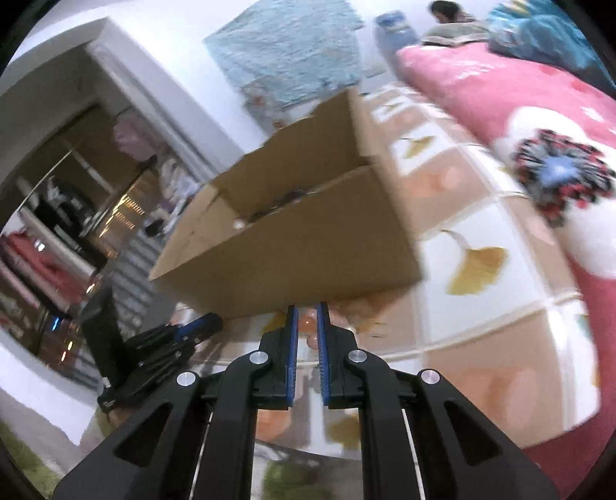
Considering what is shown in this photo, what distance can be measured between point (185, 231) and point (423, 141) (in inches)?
14.41

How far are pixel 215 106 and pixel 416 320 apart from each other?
212.4 centimetres

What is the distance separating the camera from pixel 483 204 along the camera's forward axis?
15.2 cm

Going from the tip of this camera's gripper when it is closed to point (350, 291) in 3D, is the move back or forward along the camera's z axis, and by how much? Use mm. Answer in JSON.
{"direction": "forward", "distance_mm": 68}

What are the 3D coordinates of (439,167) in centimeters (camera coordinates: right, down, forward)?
(14.4, -9.3, 21.3)

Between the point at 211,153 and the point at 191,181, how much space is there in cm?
29.5

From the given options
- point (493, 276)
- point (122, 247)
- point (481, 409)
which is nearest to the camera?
point (481, 409)

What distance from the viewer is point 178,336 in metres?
0.23

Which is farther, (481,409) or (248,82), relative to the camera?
(248,82)

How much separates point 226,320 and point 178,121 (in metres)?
1.95

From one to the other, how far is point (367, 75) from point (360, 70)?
0.225 feet

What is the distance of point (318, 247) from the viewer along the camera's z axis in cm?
15.3

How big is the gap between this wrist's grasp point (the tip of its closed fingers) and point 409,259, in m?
0.08

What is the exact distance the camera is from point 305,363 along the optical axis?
19.5cm

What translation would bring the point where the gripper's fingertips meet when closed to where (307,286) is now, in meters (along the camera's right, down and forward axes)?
(0.000, -0.010, 0.068)

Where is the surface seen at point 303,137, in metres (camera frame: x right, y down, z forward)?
(-0.003, -0.166, 0.306)

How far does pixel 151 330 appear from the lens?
244 mm

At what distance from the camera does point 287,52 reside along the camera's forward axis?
151.1 cm

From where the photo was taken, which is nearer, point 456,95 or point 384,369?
point 384,369

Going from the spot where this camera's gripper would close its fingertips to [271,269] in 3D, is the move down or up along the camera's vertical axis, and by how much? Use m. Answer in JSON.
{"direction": "up", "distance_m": 0.025}

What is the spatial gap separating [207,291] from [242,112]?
2210 mm

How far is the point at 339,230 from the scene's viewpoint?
0.454 ft

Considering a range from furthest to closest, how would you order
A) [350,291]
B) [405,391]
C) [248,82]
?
[248,82], [350,291], [405,391]

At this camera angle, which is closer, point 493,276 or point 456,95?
point 493,276

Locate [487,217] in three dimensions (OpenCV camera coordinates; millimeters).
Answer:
(143, -29, 145)

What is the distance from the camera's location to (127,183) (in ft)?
7.05

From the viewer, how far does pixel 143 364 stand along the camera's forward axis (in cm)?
18.5
